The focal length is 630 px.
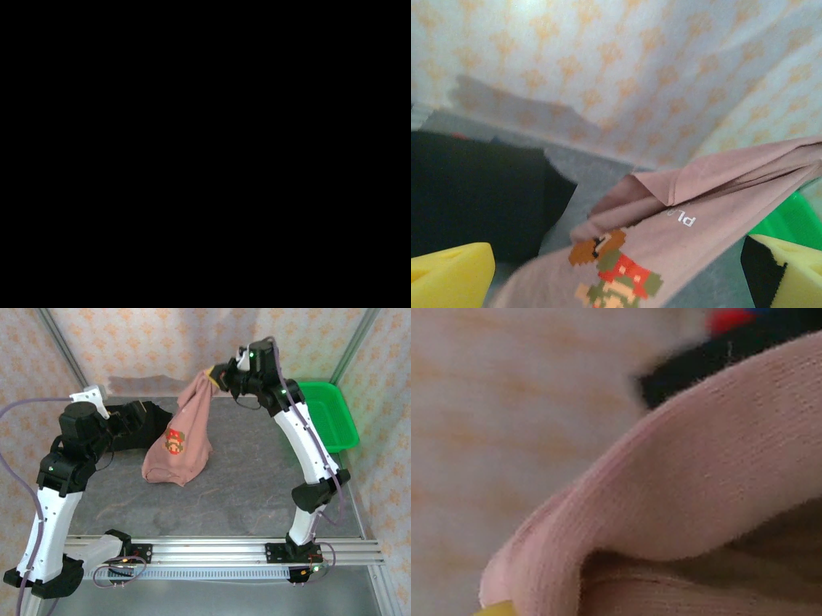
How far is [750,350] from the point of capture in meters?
0.537

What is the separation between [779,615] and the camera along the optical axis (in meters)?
0.082

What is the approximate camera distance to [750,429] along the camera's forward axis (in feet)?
0.256

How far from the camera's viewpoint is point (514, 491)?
0.747m

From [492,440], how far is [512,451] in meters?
0.029

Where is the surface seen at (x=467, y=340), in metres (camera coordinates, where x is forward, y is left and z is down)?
(0.722, 0.176, -0.143)

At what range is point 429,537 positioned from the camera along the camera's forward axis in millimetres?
692

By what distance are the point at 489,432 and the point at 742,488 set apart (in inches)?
26.58

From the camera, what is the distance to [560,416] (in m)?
0.782

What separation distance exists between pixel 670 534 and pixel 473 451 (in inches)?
26.22

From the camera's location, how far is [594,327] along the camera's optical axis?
0.812 meters

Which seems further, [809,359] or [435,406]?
[435,406]

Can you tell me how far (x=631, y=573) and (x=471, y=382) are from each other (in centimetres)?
67.3

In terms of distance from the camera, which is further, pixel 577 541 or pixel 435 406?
pixel 435 406

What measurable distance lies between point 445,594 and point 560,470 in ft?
0.655

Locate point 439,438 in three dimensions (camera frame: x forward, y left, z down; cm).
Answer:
(70.0, 20.2, -2.6)

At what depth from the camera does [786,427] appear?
0.256 feet

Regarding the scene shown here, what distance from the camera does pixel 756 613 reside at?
0.081m

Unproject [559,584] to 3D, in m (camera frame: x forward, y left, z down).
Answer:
(0.072, 0.007, 0.014)

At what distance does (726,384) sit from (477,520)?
671mm
